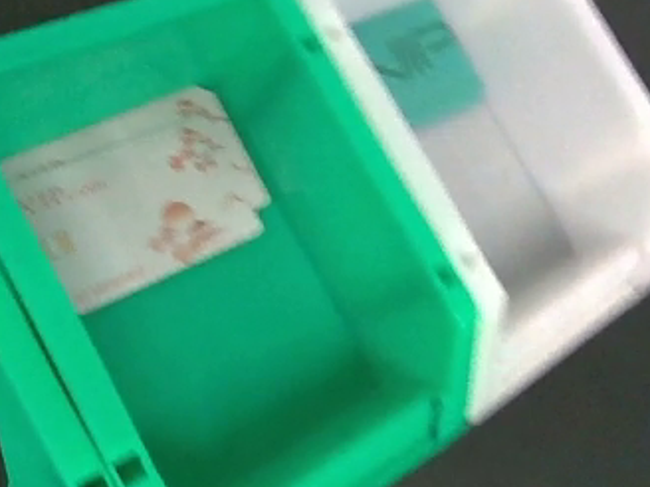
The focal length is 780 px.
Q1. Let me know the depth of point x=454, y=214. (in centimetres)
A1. From where the picture was taken, point x=454, y=214 is about 25.9 centimetres away.

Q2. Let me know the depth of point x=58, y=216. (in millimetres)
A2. The depth of point x=58, y=216 is 288 millimetres.

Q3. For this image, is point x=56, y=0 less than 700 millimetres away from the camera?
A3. yep

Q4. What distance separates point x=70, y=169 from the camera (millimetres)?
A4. The camera sees point x=70, y=169 at a depth of 293 millimetres.

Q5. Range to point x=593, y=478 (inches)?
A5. Measured from the camera, point x=593, y=478 is 13.6 inches away.

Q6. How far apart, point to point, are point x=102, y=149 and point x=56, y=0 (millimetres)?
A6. The actual distance between point x=102, y=149 and point x=56, y=0 is close to 68 millimetres.

